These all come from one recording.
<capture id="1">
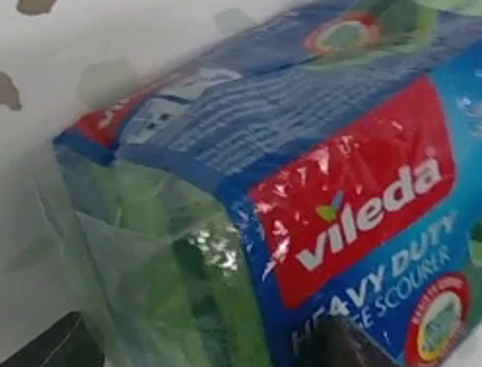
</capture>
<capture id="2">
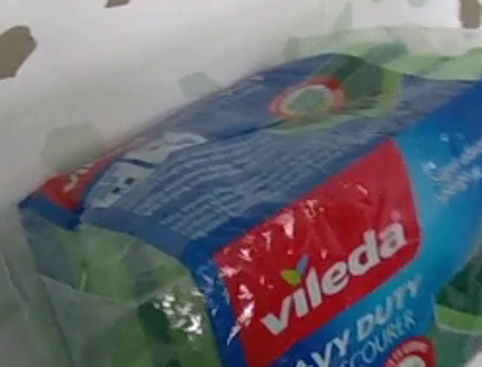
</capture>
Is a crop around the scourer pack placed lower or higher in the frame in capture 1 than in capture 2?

higher

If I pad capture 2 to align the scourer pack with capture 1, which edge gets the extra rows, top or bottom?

bottom

